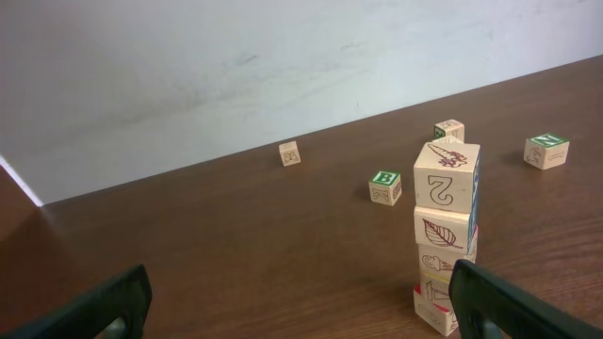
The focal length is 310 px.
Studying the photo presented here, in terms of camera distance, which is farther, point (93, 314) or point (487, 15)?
point (487, 15)

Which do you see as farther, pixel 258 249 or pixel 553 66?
pixel 553 66

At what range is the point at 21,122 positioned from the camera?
56.8cm

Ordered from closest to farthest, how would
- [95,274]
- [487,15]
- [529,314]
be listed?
[529,314] → [95,274] → [487,15]

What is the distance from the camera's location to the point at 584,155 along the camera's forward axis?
371mm

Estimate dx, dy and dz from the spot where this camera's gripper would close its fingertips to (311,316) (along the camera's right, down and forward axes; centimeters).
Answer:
(0.9, 9.9, 18.1)

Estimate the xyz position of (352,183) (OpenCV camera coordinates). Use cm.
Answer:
(7.2, 1.9, 44.2)

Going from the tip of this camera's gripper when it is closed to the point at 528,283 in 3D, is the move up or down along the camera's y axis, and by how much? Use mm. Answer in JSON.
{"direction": "down", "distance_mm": 62}

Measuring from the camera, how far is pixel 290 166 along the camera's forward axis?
1.736 ft

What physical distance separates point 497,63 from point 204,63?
1.855 feet

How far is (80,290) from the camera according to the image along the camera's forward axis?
383mm

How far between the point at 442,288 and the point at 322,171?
296 millimetres

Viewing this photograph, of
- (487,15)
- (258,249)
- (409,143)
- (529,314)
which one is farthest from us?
(487,15)

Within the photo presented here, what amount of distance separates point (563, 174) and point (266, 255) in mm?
359

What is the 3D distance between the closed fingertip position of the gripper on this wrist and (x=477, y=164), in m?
0.123

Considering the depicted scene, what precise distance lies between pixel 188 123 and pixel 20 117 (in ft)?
0.998

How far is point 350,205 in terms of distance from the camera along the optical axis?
399 millimetres

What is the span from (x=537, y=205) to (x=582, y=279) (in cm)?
9.5

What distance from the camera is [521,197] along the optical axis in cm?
33.9

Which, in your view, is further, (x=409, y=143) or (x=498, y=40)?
(x=498, y=40)

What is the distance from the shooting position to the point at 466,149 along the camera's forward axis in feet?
0.571

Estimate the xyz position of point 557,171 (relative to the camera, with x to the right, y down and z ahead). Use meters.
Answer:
(0.302, 0.002, 0.359)

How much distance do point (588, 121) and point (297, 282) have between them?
467 millimetres

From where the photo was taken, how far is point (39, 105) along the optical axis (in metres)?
0.556

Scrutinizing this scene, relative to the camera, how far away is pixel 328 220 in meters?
0.383

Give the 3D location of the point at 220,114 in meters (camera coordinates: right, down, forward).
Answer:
(-0.158, -0.109, 0.594)

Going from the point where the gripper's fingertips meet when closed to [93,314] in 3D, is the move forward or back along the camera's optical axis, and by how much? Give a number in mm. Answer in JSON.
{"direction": "back", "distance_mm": 26}
